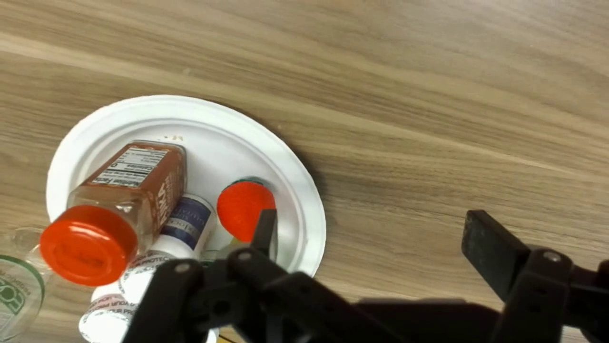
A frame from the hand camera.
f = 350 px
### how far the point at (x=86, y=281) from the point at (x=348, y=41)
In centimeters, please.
21.2 centimeters

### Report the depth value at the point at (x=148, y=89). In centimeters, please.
The point at (x=148, y=89) sits about 24.8 centimeters away.

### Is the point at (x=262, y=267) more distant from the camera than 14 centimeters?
No.

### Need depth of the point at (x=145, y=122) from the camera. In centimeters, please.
It's about 24.5 centimeters away.

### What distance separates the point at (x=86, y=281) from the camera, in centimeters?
Close to 19.1 centimeters.

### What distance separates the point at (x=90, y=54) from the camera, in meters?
The depth is 0.238 meters.

